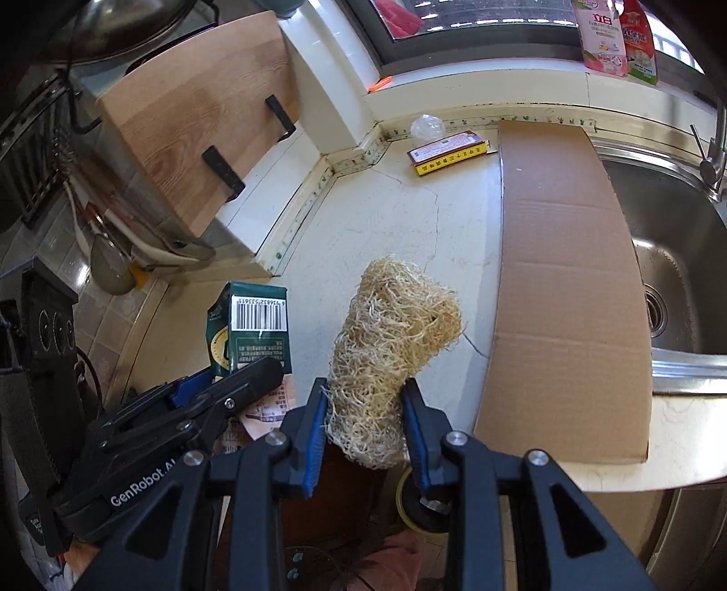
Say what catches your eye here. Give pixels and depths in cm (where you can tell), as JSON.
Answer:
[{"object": "steel sink", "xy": [672, 254]}, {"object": "flat cardboard sheet", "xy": [564, 272], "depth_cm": 22.0}, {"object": "carton", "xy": [247, 331], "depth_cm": 14.3}, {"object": "straw-coloured loofah scrubber", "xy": [390, 336], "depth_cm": 10.3}, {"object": "wooden board", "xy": [191, 122], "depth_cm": 21.2}]

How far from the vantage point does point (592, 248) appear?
0.215 meters

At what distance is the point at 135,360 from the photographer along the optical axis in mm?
592

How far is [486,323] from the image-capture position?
245mm

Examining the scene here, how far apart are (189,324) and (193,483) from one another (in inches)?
21.64

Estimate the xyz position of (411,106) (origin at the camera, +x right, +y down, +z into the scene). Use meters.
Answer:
(0.093, -0.406, 0.433)

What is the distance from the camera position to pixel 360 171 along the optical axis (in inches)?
18.99

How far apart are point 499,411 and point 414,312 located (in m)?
0.151

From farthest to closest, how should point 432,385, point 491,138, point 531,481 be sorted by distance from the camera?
point 491,138
point 432,385
point 531,481

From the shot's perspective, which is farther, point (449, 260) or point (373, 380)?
point (449, 260)

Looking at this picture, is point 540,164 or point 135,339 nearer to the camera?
point 540,164

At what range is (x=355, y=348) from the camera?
0.106 metres

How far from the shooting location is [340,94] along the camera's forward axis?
1.279 ft

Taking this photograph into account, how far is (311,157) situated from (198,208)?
0.935 feet

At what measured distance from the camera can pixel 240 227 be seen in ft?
1.239

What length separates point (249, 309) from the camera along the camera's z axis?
0.474ft

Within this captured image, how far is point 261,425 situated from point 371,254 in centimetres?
26.7

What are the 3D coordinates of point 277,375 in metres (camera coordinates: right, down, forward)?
(-0.047, 0.034, 0.145)
